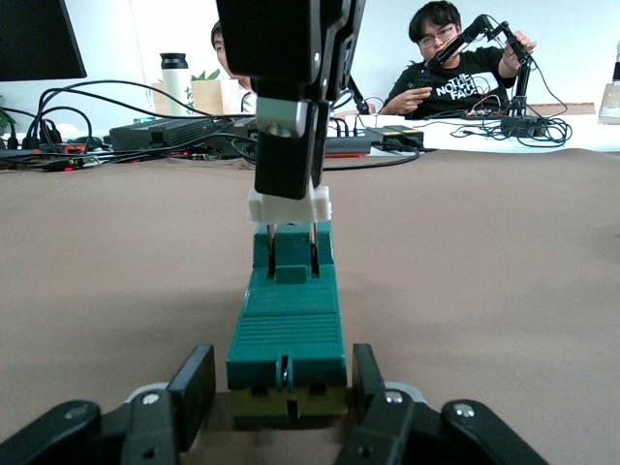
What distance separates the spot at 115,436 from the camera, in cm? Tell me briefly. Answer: The spot at 115,436 is at a depth of 10.3 cm.
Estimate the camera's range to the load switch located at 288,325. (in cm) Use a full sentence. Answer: The load switch located at 288,325 sits 15.1 cm from the camera.
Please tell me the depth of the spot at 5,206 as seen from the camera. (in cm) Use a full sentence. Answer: The range from the camera to the spot at 5,206 is 43.1 cm.
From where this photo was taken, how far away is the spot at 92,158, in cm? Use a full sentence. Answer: The spot at 92,158 appears at a camera distance of 63.8 cm.
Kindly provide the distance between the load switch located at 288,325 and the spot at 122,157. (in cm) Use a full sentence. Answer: The distance of the load switch located at 288,325 from the spot at 122,157 is about 61.6 cm.
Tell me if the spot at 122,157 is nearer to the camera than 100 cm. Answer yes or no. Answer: yes
